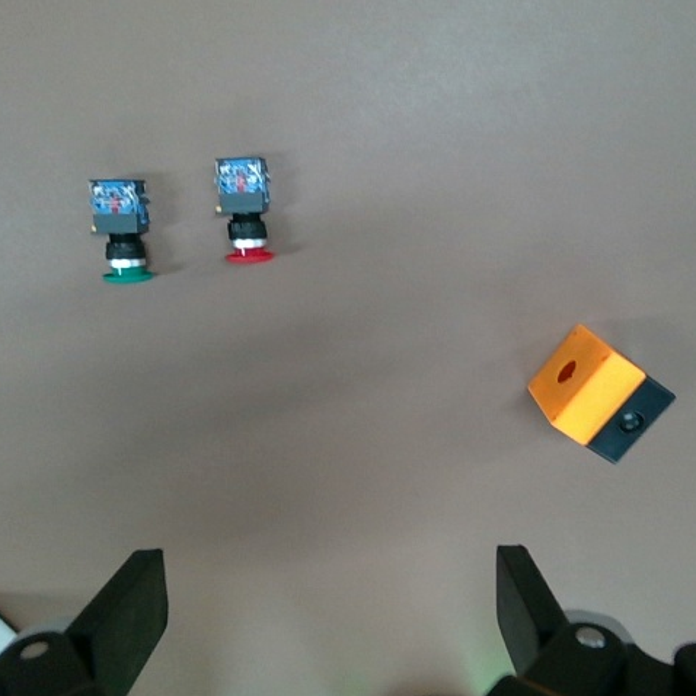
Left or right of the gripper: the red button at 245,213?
left
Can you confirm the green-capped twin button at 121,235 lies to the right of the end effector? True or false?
False
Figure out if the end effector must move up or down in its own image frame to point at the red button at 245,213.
up
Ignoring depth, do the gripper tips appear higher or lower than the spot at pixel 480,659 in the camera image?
Higher
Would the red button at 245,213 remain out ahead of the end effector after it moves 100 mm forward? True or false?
True
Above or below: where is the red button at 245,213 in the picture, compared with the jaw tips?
Above
